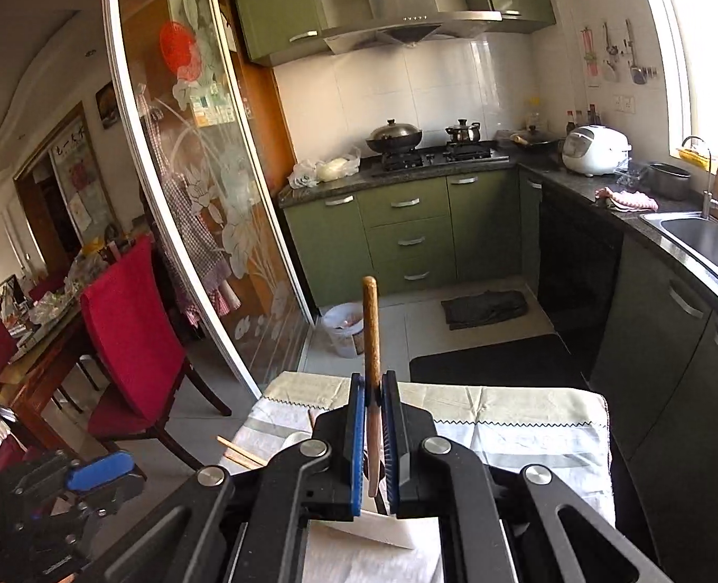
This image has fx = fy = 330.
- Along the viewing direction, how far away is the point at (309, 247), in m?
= 1.81
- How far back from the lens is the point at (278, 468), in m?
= 0.07
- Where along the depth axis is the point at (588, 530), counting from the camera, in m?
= 0.04
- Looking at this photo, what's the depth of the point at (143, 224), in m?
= 2.27
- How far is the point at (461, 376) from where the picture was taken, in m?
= 1.40
